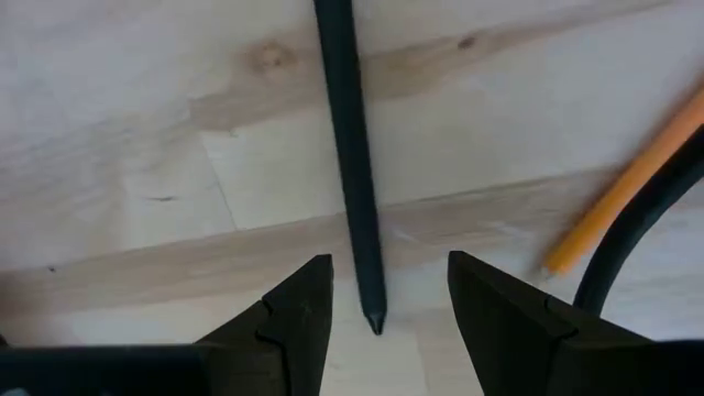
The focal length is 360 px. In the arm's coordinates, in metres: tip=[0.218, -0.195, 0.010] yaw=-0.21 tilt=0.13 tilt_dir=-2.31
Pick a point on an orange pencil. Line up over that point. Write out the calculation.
Orange pencil: pixel (627, 198)
Going straight down, the gripper lands at: (386, 222)
Offset right in the image ≈ 0.080 m
Offset up in the image ≈ 0.013 m
Image right, in the arm's axes = (cos(yaw), sin(yaw)) = (cos(-0.21), sin(-0.21)) = (0.978, -0.208)
Image up, in the arm's axes = (-sin(yaw), cos(yaw)) = (0.208, 0.978)
Move = offset right × image right + offset up × image up = 0.080 × (0.978, -0.208) + 0.013 × (0.208, 0.978) = (0.081, -0.004) m
Goal = tip + move = (0.218, -0.195) + (0.081, -0.004) = (0.299, -0.199) m
Length of the move = √(0.081² + (-0.004)²) = 0.081 m
Lined up before moving (within 0.02 m)? 0.081 ≥ 0.02, so no
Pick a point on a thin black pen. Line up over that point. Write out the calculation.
Thin black pen: pixel (352, 165)
Going straight down, the gripper lands at: (386, 222)
Offset right in the image ≈ -0.012 m
Offset up in the image ≈ 0.023 m
Image right, in the arm's axes = (cos(yaw), sin(yaw)) = (cos(-0.21), sin(-0.21)) = (0.978, -0.208)
Image up, in the arm's axes = (-sin(yaw), cos(yaw)) = (0.208, 0.978)
Move = offset right × image right + offset up × image up = -0.012 × (0.978, -0.208) + 0.023 × (0.208, 0.978) = (-0.007, 0.025) m
Goal = tip + move = (0.218, -0.195) + (-0.007, 0.025) = (0.211, -0.170) m
Length of the move = √((-0.007)² + 0.025²) = 0.026 m
Lined up before moving (within 0.02 m)? 0.026 ≥ 0.02, so no
